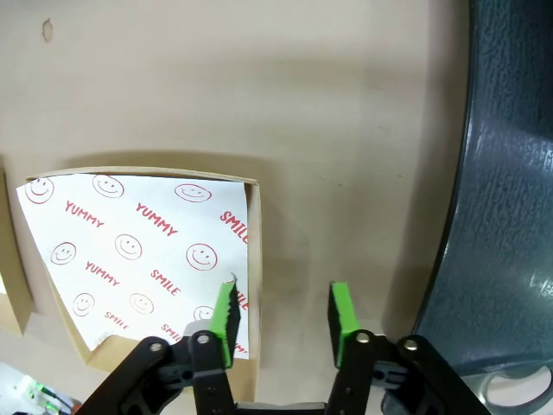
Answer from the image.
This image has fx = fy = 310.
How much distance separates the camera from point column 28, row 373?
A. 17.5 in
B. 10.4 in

B

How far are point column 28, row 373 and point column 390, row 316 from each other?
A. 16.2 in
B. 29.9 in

A

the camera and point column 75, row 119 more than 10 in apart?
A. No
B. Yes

A

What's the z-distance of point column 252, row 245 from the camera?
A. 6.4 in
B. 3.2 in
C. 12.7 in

A

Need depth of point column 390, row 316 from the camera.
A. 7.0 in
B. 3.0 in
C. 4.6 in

A

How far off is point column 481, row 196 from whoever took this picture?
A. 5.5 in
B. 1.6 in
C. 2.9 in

A

